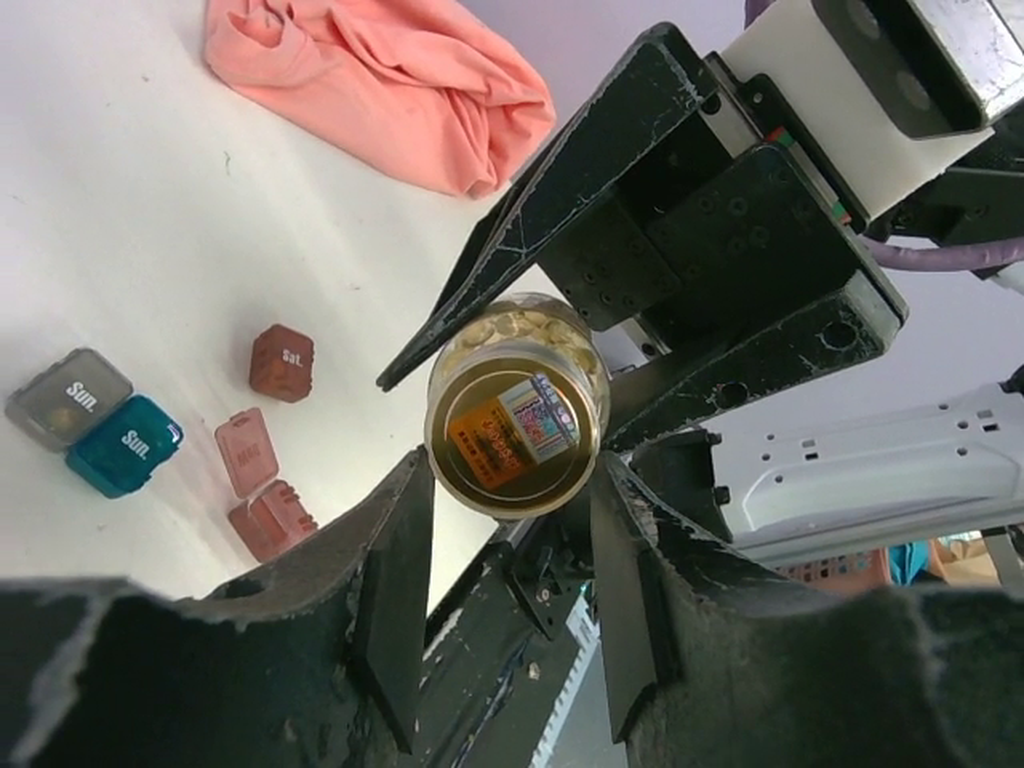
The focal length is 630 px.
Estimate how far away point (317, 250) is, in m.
0.42
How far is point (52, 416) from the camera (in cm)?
24.2
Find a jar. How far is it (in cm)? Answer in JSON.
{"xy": [520, 384], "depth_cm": 13.6}
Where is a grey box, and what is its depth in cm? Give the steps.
Position in the image: (80, 391)
Opposite edges: (45, 371), (92, 428)
Size in pixels = √((92 − 45)² + (428 − 371)²) = 74 px
Physical size ≈ 2.8 cm
Distance = focal length × physical size ÷ size in pixels = 630 × 2.8 ÷ 74 = 23.8 cm
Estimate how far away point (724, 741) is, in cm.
5.9
